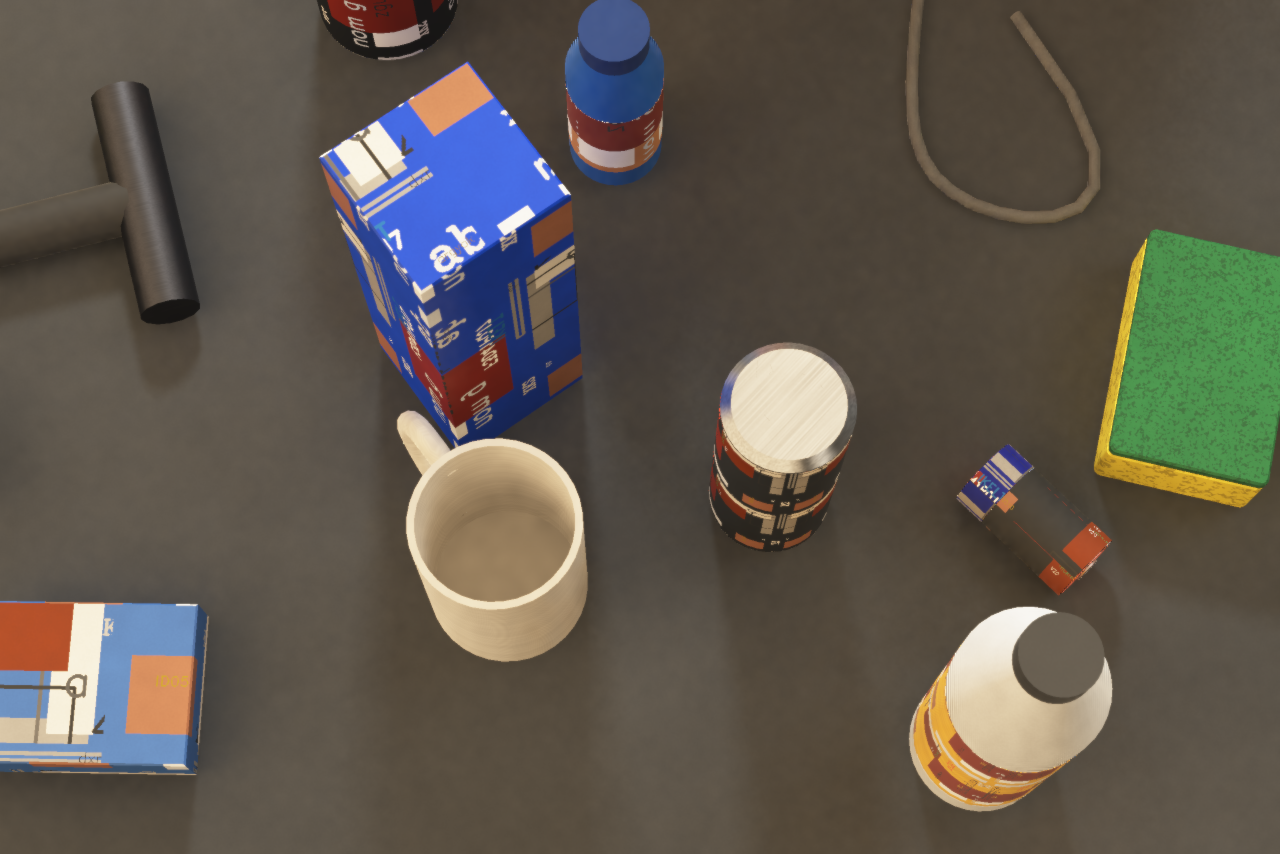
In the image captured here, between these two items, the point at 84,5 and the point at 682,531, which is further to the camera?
the point at 84,5

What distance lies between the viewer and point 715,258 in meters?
1.009

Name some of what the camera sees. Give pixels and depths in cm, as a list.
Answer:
- can (780, 445): 84.3 cm
- bottle (614, 93): 93.6 cm

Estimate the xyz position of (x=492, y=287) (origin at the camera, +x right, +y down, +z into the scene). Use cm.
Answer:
(-5.5, -5.2, 82.0)

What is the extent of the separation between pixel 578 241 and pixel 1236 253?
294 mm

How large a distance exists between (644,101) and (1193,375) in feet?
0.869

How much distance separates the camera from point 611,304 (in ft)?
3.287

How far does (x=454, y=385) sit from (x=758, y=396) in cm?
12.6

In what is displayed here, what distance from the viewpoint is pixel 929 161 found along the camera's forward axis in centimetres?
101.7

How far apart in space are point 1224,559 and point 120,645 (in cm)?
47.8

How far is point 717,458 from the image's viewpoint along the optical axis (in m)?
0.895

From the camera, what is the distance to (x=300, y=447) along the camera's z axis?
98.1 centimetres

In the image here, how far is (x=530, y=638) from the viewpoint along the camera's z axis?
91.7 cm

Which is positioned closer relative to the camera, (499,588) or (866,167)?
(499,588)

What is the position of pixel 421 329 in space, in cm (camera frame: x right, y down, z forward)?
(-8.3, -3.7, 83.6)

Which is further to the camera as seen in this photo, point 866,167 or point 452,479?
point 866,167

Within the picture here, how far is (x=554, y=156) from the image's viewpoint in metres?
1.023

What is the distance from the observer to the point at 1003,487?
37.15 inches
